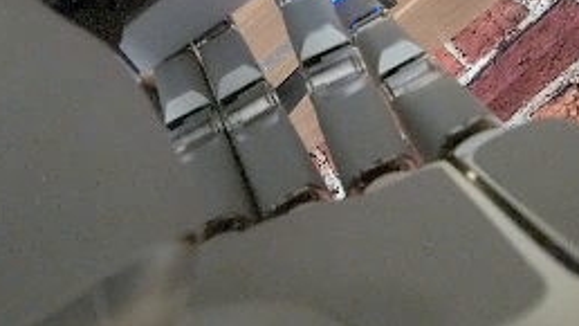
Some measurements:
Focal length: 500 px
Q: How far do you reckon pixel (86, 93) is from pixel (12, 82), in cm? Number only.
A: 0.8
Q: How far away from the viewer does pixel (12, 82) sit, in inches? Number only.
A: 2.0
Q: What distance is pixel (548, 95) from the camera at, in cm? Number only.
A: 56.5
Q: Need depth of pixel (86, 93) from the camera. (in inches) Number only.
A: 2.2
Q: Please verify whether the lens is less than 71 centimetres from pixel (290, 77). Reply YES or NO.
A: YES
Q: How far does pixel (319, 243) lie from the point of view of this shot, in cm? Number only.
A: 6.3
